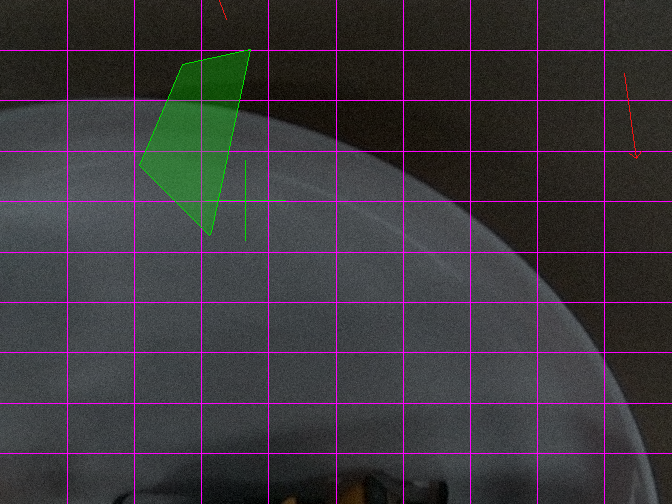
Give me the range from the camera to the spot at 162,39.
Estimated at 12.9 cm.

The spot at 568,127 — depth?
It's 12.6 cm away.

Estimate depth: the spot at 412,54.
It's 12.6 cm away.

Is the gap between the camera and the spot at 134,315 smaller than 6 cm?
no

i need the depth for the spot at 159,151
That's 12.5 cm.

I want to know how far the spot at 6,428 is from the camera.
Its depth is about 15.0 cm.

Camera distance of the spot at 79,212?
Somewhere near 13.2 cm.

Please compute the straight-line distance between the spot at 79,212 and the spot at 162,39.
About 3.5 cm, straight-line.

